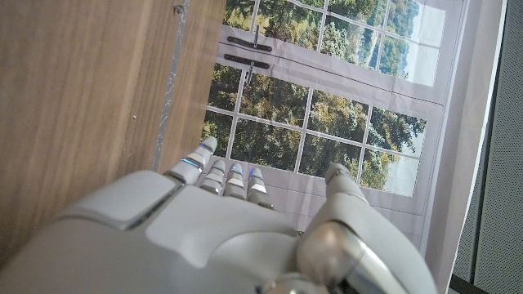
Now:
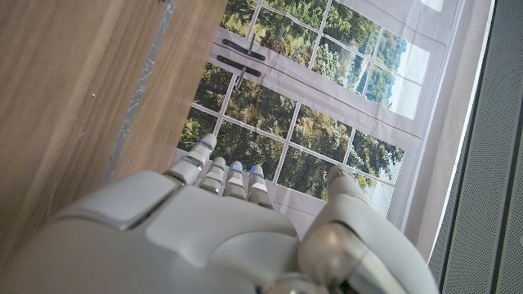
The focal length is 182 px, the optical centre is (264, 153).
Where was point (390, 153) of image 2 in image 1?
[411, 126]
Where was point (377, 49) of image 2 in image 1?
[386, 18]
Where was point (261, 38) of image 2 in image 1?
[266, 29]
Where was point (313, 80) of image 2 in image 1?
[323, 63]
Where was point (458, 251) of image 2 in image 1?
[491, 216]
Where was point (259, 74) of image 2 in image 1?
[268, 66]
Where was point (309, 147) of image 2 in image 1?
[326, 132]
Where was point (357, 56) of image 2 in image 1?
[366, 29]
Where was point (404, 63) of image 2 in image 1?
[418, 27]
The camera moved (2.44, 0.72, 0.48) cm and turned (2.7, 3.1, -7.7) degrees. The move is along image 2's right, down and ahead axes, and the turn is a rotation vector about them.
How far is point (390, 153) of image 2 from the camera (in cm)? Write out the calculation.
In image 1: (411, 126)
Lens distortion: small
With the camera's turn undone = (411, 126) rotated by (-2.7, -3.1, 7.7) degrees = (397, 154)
Shift in x = 397 - 390 = 7 px, too small to triangulate
Depth by eye ≈ 59.2 cm
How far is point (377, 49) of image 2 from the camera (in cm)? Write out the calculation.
In image 1: (386, 18)
Lens distortion: small, but non-square pixels can throw off triangulation
Depth by eye ≈ 58.9 cm
